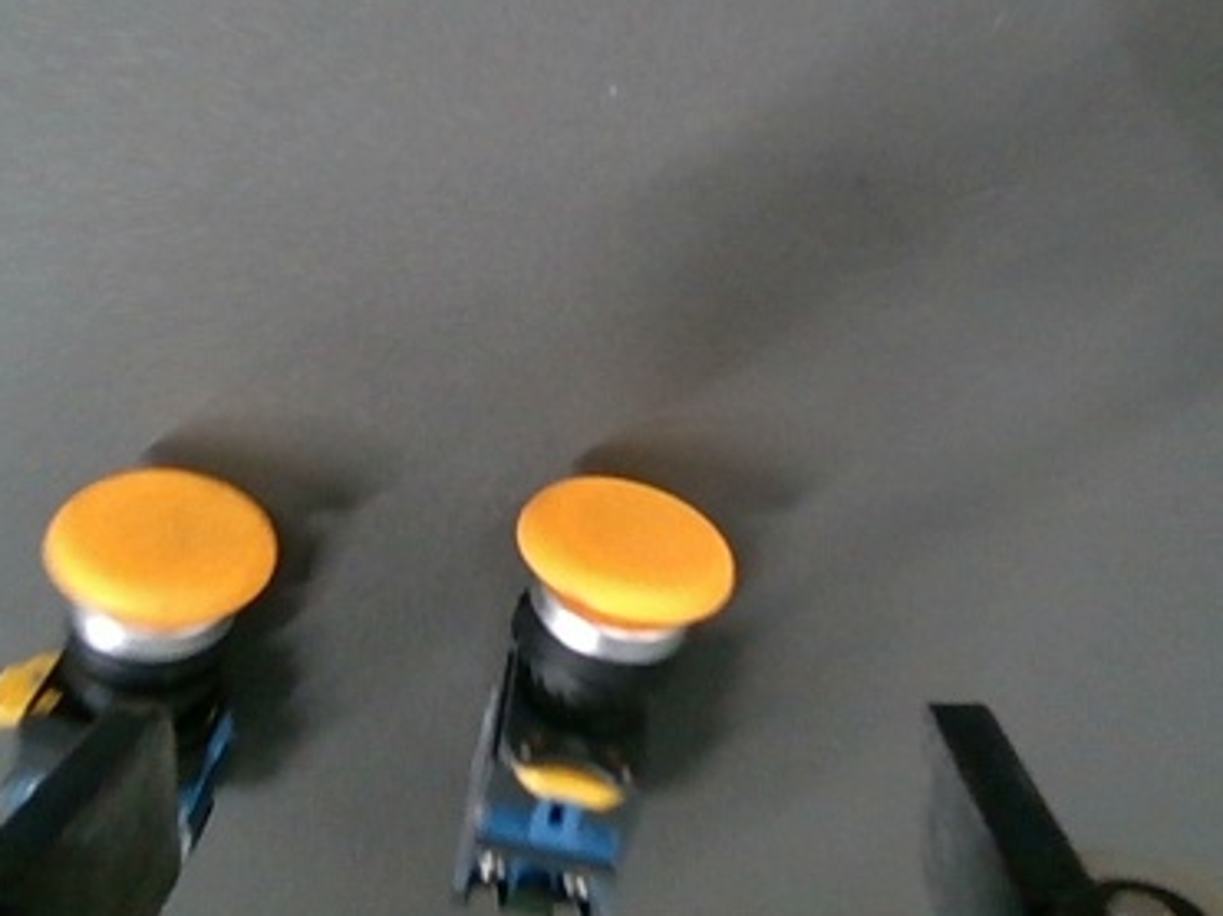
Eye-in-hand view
the yellow-orange cap at (x=156, y=545), width
a) 3.9 centimetres
b) 9.2 centimetres
c) 6.0 centimetres
d) 14.2 centimetres
=> a) 3.9 centimetres
